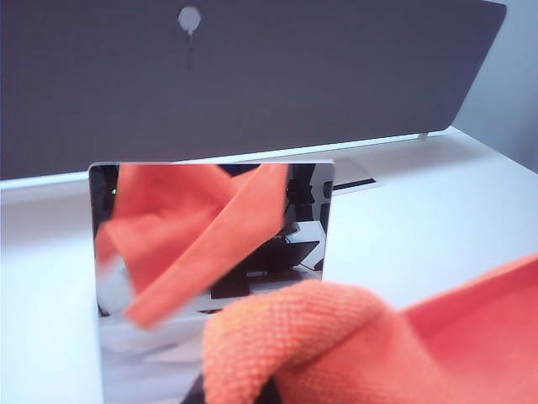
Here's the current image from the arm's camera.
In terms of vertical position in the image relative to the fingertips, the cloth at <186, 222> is further up.
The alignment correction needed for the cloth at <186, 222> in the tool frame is 62 millimetres to the left and 76 millimetres down.
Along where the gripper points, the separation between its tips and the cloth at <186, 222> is 184 millimetres.
